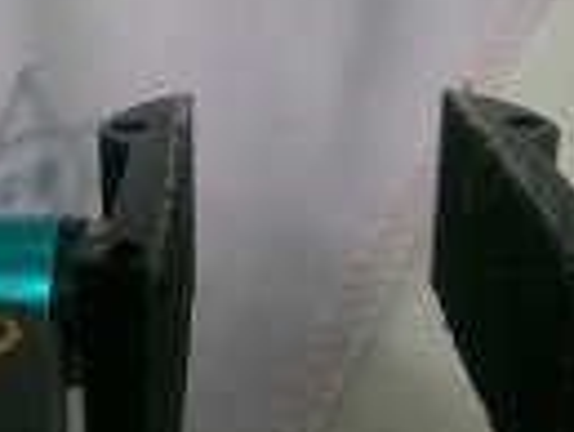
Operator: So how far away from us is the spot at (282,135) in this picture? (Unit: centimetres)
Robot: 13.8
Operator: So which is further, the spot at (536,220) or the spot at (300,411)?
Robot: spot at (300,411)
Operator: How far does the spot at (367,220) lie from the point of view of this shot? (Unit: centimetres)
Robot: 13.2
